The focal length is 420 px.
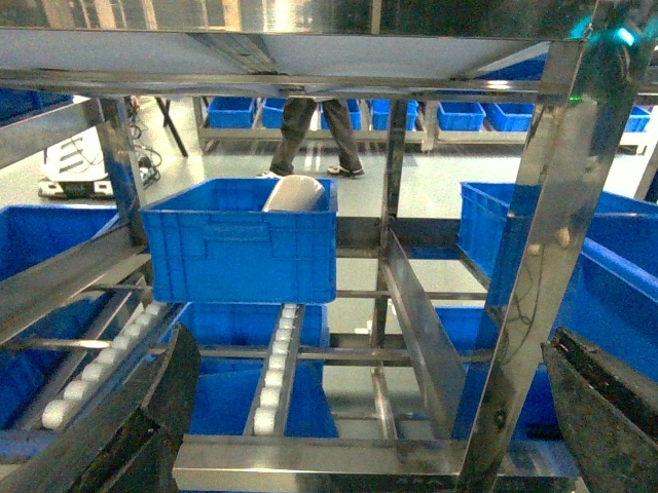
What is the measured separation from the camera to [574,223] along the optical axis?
0.263 meters

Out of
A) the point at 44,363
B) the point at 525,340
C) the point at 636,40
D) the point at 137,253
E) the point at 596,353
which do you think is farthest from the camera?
the point at 137,253

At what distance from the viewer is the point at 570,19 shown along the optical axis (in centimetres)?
20.7

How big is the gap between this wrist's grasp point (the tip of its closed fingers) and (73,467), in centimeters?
6.2

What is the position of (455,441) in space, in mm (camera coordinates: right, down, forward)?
(114, 183, 411)

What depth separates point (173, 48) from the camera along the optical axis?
0.977 ft

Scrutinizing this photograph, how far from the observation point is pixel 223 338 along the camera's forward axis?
1.244m

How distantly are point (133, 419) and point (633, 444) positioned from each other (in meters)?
0.089

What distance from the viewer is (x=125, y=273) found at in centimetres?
96.2

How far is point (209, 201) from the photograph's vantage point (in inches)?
38.59

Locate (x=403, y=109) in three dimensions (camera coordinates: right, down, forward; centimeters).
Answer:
(14.0, -32.4, 91.9)

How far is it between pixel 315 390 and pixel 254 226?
1.723 feet

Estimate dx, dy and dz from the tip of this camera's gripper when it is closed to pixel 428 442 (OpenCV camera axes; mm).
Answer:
(83, 171, 334)

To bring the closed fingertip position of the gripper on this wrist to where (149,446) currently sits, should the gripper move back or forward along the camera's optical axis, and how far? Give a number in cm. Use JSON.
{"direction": "back", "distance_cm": 2.4}

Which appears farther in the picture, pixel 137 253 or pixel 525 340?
pixel 137 253

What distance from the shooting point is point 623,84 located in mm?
221

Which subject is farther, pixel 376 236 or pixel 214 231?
pixel 376 236

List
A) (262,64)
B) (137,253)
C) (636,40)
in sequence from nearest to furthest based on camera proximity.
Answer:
(636,40) → (262,64) → (137,253)

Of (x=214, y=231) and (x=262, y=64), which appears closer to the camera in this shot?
(x=262, y=64)

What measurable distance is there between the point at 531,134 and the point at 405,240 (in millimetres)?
833

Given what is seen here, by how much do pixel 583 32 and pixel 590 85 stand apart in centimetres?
2.7

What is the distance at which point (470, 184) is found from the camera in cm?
103.3

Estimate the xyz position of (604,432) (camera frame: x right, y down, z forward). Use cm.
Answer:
(5.2, 3.5, 8.2)

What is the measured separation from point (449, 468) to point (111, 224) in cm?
98.8

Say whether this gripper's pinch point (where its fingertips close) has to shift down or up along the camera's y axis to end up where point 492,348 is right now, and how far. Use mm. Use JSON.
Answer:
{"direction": "down", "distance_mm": 49}

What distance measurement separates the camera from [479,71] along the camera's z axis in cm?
38.9

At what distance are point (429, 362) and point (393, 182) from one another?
1.712ft
